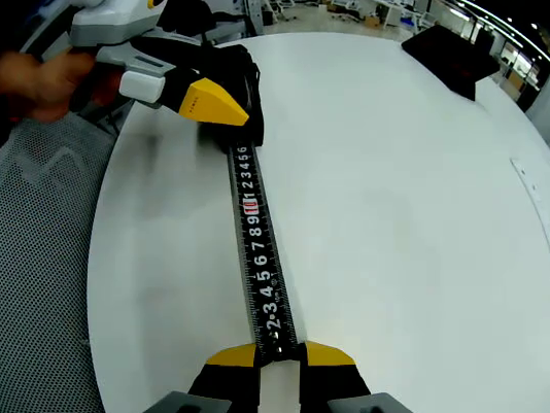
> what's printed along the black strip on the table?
White numbers and tick marks
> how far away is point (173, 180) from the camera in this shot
around 190 millimeters
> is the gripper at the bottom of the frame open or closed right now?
It's slightly open, with a narrow gap between the fingertips around the end of the black strip.
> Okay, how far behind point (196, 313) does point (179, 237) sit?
around 30 millimeters
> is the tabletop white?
Yes, it's white.
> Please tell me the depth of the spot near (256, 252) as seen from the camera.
around 123 millimeters
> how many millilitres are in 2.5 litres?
There are 2500 millilitres in 2.5 litres.
